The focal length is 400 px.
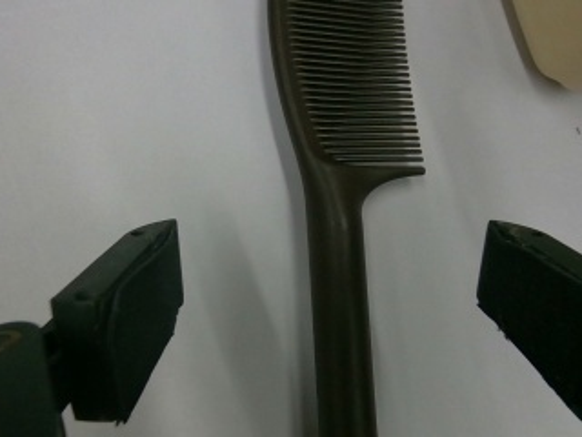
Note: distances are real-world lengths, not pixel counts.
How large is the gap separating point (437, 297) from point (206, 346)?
85 millimetres

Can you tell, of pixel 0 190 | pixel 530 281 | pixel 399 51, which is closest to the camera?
pixel 530 281

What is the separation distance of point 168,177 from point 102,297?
0.253 feet

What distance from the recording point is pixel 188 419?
129 millimetres

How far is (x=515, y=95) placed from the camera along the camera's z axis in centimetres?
15.6

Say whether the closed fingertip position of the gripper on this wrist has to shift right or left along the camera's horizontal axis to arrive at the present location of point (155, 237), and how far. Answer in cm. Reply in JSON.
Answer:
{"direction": "left", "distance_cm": 3.9}

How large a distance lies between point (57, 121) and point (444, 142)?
0.136m

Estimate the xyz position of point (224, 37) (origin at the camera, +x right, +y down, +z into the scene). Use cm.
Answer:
(-2.3, -6.4, 13.9)

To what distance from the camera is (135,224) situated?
0.130 metres

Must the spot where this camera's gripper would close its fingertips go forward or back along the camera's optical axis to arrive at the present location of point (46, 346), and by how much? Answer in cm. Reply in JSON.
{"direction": "back", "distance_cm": 5.3}

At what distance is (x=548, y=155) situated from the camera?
0.157m

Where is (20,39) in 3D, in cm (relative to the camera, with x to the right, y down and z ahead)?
(-8.7, -5.8, 12.8)

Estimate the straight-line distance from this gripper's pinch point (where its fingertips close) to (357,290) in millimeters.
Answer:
26

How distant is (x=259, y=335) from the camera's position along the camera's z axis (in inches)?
5.30

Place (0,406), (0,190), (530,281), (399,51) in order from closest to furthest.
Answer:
(0,406), (530,281), (0,190), (399,51)

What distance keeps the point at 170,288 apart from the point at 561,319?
0.250ft

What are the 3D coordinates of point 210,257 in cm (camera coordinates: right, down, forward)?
(-2.7, 1.3, 13.3)

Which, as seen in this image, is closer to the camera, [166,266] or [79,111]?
[166,266]

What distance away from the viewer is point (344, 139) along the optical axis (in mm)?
135

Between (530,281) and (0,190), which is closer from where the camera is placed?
(530,281)

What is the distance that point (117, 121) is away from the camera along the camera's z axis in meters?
0.131

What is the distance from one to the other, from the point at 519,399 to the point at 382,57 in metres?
0.139

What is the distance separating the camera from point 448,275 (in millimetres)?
147

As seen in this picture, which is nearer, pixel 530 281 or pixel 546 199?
pixel 530 281

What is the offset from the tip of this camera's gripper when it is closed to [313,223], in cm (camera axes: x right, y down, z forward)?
(-0.3, -0.5, 1.8)

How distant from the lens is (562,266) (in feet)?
0.231

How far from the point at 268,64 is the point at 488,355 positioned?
135 millimetres
